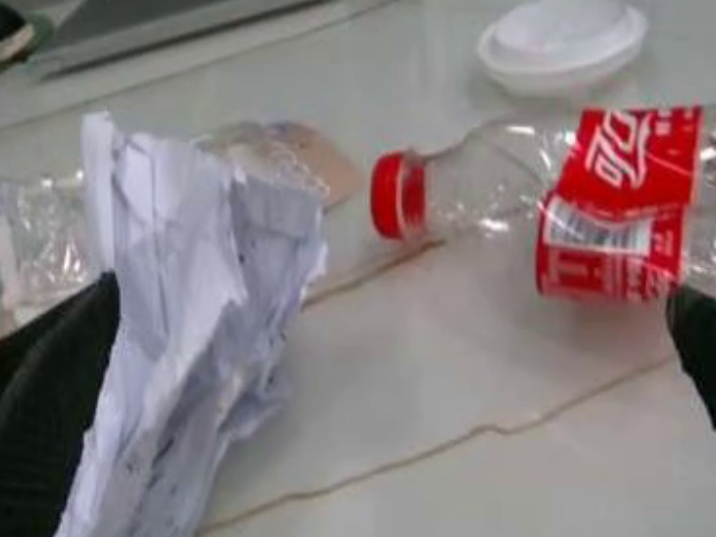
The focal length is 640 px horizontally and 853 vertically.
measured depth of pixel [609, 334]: 246 mm
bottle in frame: yes
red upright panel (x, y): not in frame
